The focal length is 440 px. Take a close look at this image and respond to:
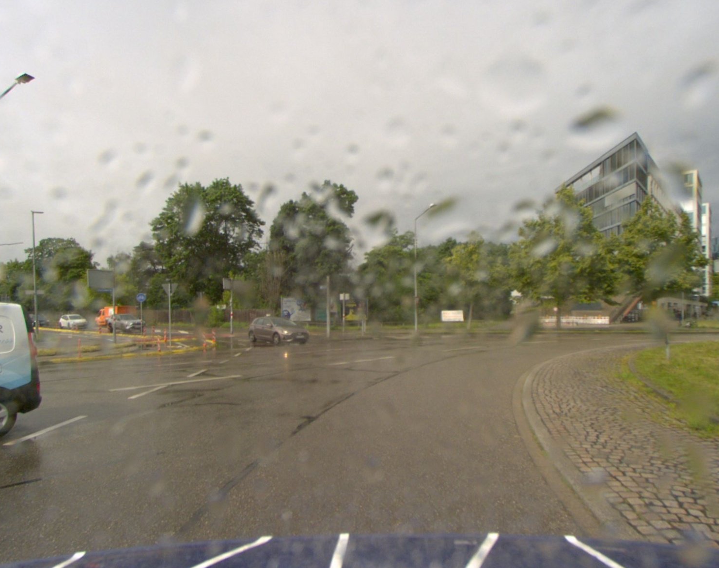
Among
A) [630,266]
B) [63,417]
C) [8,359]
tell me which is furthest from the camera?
[630,266]

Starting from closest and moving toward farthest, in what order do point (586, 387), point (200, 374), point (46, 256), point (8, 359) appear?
point (8, 359), point (586, 387), point (200, 374), point (46, 256)

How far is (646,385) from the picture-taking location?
8.16 metres

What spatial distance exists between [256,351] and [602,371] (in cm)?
1373

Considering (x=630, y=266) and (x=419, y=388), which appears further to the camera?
(x=630, y=266)

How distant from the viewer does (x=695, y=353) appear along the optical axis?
43.9 ft

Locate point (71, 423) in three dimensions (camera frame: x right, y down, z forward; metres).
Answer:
(-4.55, 2.20, 6.66)

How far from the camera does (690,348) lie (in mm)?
15104

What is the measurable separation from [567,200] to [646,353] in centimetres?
2935

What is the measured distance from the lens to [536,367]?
12347 mm

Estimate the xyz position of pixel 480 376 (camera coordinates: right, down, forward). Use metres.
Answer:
(2.93, 2.27, 10.75)

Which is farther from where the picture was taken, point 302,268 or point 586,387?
point 302,268

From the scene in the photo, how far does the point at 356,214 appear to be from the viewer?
48.0 meters

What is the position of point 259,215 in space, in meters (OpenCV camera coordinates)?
(-14.78, -10.03, 65.34)

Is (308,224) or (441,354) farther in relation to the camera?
(308,224)

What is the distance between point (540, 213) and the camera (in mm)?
43174

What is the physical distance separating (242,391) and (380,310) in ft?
147

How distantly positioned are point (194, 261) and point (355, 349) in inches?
1777

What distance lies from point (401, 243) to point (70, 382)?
66.2m

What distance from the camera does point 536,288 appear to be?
40391 millimetres

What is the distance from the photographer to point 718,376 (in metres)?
8.95

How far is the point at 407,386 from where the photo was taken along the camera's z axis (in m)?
9.60

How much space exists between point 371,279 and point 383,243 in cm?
1529
